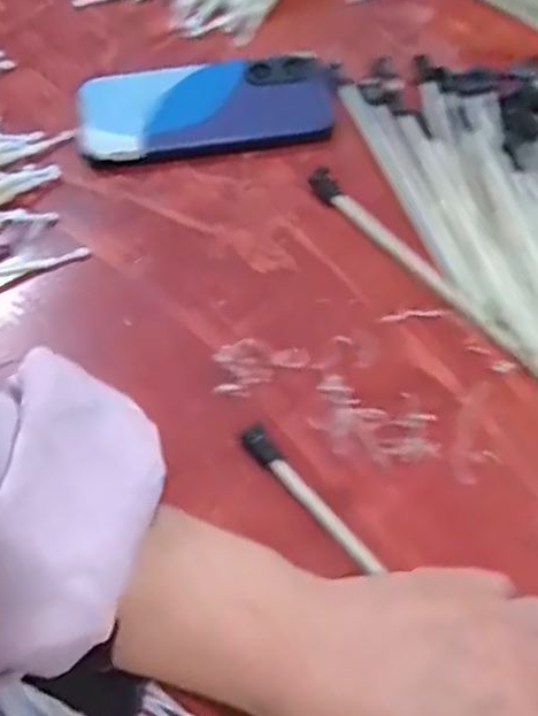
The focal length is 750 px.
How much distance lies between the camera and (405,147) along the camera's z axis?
492 millimetres

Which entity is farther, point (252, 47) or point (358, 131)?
point (252, 47)

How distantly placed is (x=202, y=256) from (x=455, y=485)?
0.196 metres

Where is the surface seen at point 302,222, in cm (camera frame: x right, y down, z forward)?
(2.0, -8.4, 47.5)

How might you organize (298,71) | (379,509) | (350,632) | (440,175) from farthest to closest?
(298,71), (440,175), (379,509), (350,632)

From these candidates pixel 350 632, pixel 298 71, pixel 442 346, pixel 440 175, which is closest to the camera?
pixel 350 632

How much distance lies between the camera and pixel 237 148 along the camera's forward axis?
490mm

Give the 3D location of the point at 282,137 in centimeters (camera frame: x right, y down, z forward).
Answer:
(0.7, -14.2, 49.2)

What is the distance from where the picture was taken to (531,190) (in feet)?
1.500

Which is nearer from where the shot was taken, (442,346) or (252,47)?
(442,346)

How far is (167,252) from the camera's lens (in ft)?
1.488

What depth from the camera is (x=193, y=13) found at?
22.28 inches

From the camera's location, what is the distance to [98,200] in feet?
1.556

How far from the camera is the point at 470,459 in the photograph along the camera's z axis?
1.270ft

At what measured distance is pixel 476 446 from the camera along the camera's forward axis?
0.391m

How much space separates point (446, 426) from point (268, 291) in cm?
12.9

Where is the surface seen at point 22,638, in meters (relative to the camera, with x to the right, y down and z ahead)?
(-0.078, 0.089, 0.230)

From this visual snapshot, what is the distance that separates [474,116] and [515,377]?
184mm

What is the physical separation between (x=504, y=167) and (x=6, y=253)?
0.305 meters

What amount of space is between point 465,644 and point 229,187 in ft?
1.034

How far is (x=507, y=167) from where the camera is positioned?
46.9 cm

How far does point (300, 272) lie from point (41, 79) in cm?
25.3

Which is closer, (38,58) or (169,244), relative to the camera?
(169,244)
